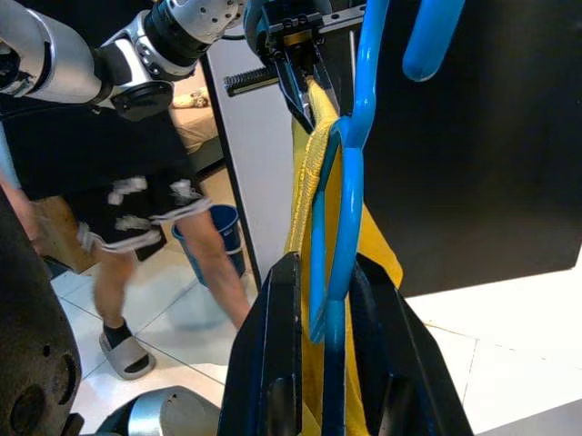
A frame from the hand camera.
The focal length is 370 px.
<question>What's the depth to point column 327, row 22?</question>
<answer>10 inches</answer>
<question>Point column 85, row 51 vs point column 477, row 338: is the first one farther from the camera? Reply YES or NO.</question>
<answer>NO</answer>
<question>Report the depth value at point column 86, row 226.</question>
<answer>36 inches</answer>
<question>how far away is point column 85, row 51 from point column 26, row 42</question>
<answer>2 inches</answer>
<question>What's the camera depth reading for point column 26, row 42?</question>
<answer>10 inches</answer>
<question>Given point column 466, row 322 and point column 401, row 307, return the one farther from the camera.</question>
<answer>point column 466, row 322</answer>
